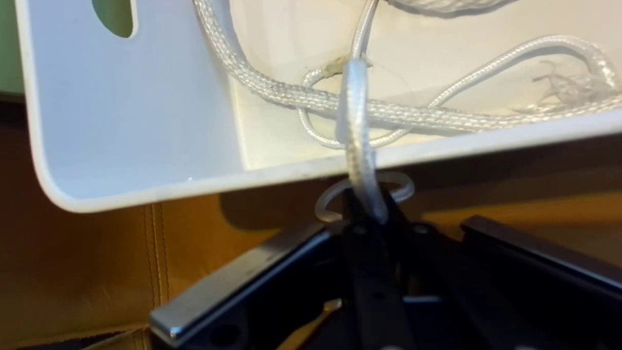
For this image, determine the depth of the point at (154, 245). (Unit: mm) The depth is 284 mm.
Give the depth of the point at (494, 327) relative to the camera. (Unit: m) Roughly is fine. Somewhere near 0.08 m.
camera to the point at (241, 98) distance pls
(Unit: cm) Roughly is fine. The point at (241, 98) sits about 31 cm away.
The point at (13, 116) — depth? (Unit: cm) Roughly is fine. Approximately 22 cm.
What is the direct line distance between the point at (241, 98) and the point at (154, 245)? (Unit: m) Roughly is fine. Just about 0.13 m.
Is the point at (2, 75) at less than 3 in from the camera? no
